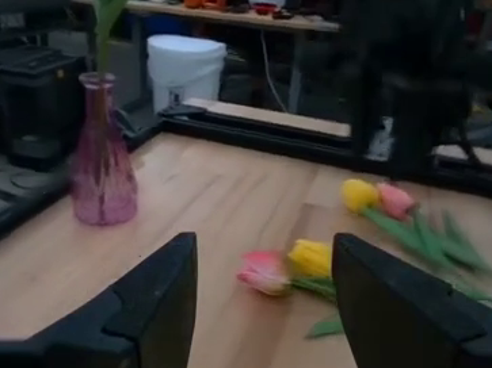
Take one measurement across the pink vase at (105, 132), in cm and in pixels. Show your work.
True size: about 14.7 cm
Edges: (105, 75), (105, 225)
Size in the image = 225 - 75 = 150 px
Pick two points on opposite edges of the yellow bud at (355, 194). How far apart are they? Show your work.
True size: about 3.7 cm
Edges: (344, 199), (376, 188)
Size in the image = sqrt((376 - 344)^2 + (199 - 188)^2) = 34 px
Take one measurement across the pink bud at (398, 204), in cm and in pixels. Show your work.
True size: about 3.8 cm
Edges: (379, 191), (409, 212)
Size in the image = sqrt((409 - 379)^2 + (212 - 191)^2) = 37 px
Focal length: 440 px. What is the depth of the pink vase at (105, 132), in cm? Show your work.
Depth = focal length * true size / size in the image = 440 * 14.7 / 150 = 43.1 cm
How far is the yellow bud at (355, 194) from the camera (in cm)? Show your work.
Depth = focal length * true size / size in the image = 440 * 3.7 / 34 = 47.9 cm
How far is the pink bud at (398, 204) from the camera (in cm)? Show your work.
Depth = focal length * true size / size in the image = 440 * 3.8 / 37 = 45.2 cm
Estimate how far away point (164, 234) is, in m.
0.44
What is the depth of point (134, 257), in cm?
40.4
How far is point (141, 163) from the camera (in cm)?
57.6
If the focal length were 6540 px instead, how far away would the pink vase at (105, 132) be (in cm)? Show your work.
Depth = focal length * true size / size in the image = 6540 * 14.7 / 150 = 640.9 cm
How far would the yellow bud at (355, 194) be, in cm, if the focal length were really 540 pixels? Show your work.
Depth = focal length * true size / size in the image = 540 * 3.7 / 34 = 58.8 cm
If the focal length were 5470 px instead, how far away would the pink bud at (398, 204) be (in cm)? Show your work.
Depth = focal length * true size / size in the image = 5470 * 3.8 / 37 = 561.8 cm
